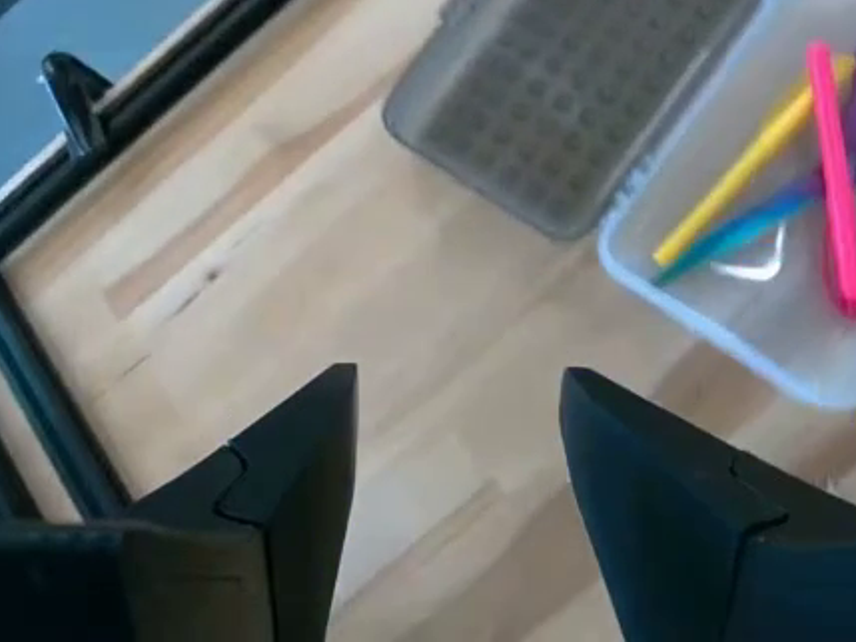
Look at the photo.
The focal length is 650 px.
<question>How close are the fingertips to the pink pen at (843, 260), distance-wise in cm? No need to be exact. Say it as you would aloud.</question>
<answer>Twenty-seven centimetres.</answer>
<question>Where does the yellow pencil sit, left or right, with respect to the gripper?</question>
<answer>Right.</answer>
<question>tcp to the yellow pencil along the approach axis, how far
(in cm) No need to be exact. Say it as you would aloud.</question>
<answer>Twenty-three centimetres.</answer>
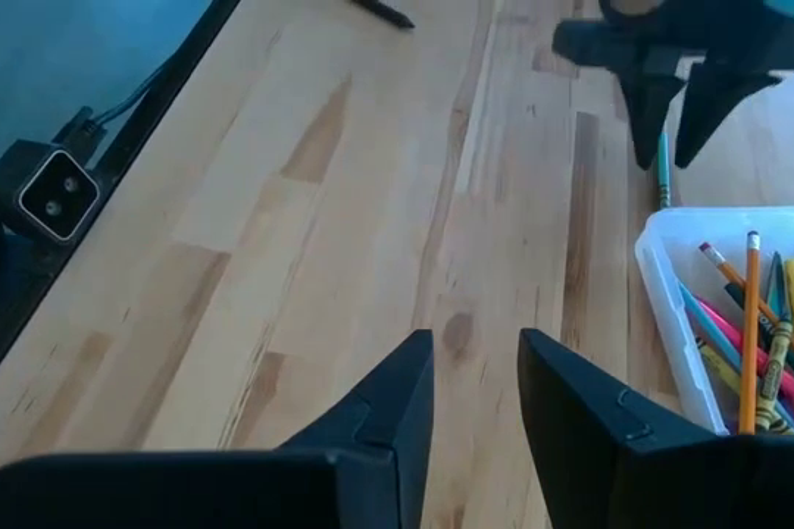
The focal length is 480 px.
<question>How close are the fingertips to the orange pencil at (710, 252), distance-wise in cm? No need to be exact. Say it as you would aloud.</question>
<answer>Thirty centimetres.</answer>
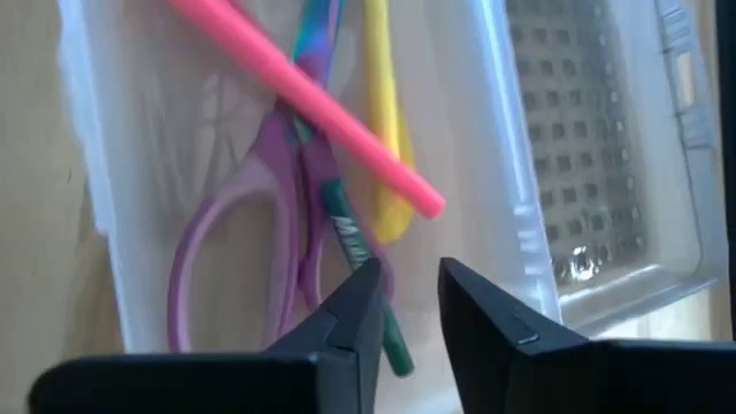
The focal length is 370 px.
<question>How close are the fingertips to the pink pen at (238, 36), distance-wise in cm? No need to be exact. Say it as you would aloud.</question>
<answer>Nine centimetres.</answer>
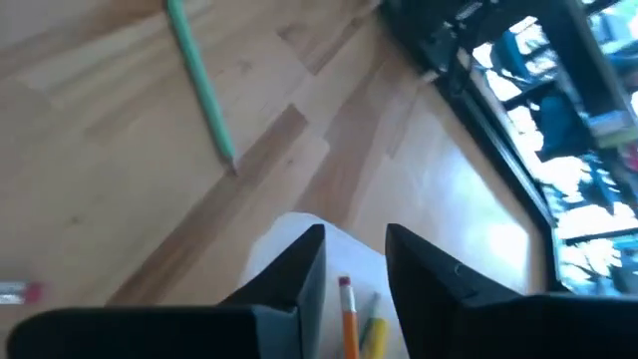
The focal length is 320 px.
<question>How close are the fingertips to the orange pencil, distance-wise in cm? No need to be exact. Say it as you would aloud.</question>
<answer>Nine centimetres.</answer>
